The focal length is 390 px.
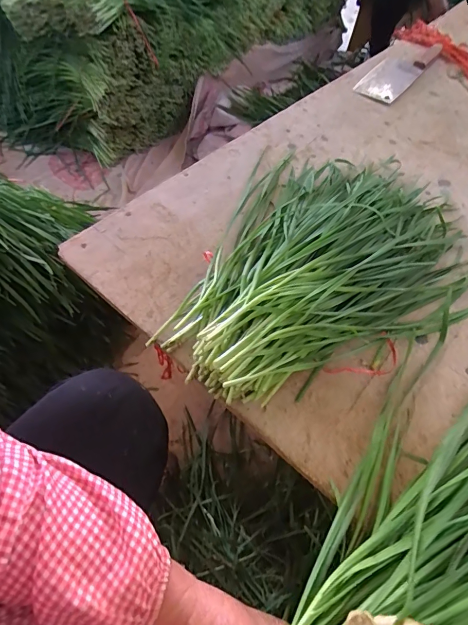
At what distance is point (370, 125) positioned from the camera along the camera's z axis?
72.1cm

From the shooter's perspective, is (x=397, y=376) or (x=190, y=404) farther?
(x=190, y=404)

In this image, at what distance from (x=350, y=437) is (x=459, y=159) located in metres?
0.551

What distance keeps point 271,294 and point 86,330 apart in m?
0.565

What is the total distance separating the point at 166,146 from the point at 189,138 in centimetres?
7.5

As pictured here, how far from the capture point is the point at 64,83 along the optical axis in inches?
41.33

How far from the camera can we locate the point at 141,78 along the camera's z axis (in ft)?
3.416

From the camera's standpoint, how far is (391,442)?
0.385 meters

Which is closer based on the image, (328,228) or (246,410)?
(246,410)

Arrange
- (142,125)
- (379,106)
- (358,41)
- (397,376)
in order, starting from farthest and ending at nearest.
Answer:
(358,41)
(142,125)
(379,106)
(397,376)

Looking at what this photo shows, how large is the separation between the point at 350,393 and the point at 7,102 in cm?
137.3

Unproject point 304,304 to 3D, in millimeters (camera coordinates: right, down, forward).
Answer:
(71, -9, 399)

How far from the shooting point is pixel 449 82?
811 millimetres

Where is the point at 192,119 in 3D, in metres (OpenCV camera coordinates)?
(-0.132, -0.607, 1.234)

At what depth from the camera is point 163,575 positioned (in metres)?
0.281

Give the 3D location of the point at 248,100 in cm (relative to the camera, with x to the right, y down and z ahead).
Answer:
(4.2, -63.4, 117.2)

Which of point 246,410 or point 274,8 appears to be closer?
point 246,410

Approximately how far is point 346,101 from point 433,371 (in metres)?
0.559

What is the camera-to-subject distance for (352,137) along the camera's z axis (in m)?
0.704

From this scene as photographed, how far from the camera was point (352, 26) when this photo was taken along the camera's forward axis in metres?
1.574

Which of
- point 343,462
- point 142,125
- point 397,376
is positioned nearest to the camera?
point 343,462

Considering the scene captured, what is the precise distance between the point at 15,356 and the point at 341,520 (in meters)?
0.586

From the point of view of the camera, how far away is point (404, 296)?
493 mm
